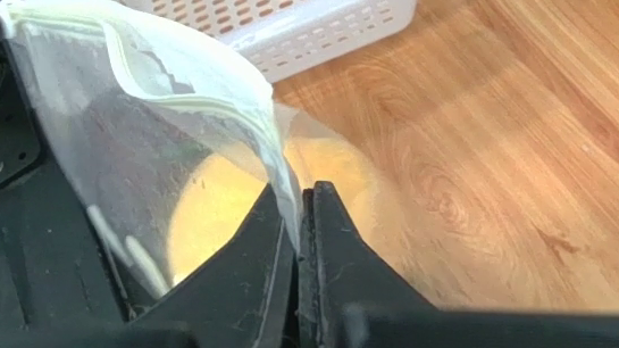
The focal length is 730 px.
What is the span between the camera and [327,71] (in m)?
0.496

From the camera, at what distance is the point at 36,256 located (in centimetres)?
50.3

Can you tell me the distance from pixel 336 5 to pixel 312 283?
0.309 m

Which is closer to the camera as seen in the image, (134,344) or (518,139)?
(134,344)

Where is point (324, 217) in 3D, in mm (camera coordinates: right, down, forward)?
(2, 7, 119)

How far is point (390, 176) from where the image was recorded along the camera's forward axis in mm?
453

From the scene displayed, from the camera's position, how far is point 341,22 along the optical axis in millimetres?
434

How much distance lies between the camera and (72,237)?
502 mm

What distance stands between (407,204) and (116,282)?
0.198m

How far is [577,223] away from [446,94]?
0.368 ft

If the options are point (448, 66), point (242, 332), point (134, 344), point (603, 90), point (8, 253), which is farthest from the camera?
point (8, 253)

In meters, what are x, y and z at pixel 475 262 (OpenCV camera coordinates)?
(0.093, 0.049, 0.419)

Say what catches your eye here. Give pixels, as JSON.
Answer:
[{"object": "zip strip", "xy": [122, 57]}]

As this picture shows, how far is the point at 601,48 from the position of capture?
17.48 inches

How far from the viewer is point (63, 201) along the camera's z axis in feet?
1.689

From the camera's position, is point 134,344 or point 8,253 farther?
point 8,253

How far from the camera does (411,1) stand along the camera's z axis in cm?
45.0
